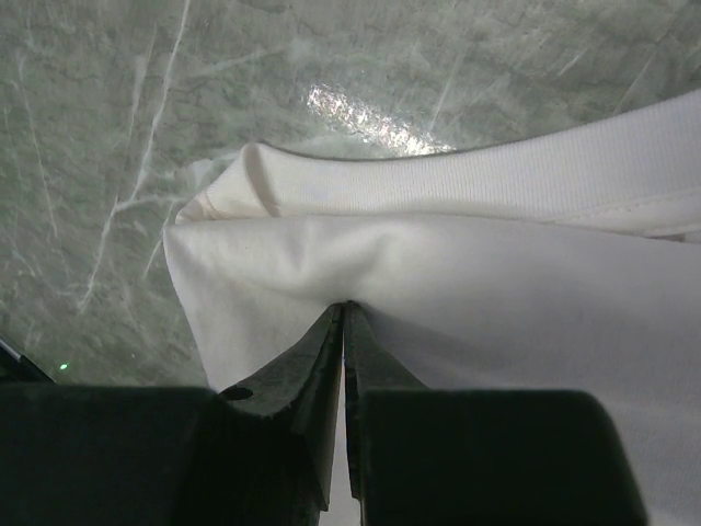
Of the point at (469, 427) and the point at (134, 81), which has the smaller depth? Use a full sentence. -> In the comparison between the point at (469, 427) and the point at (134, 81), the closer to the camera is the point at (469, 427).
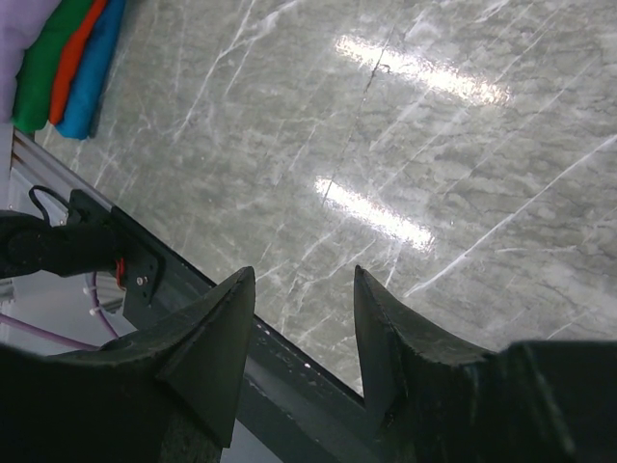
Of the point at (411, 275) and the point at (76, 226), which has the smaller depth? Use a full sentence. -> In the comparison between the point at (411, 275) and the point at (76, 226), the closer to the camera is the point at (411, 275).
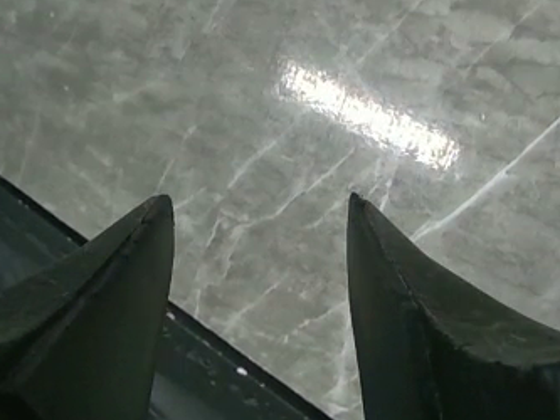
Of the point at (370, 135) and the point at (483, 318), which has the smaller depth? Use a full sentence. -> In the comparison between the point at (370, 135) and the point at (483, 318), the closer to the camera is the point at (483, 318).
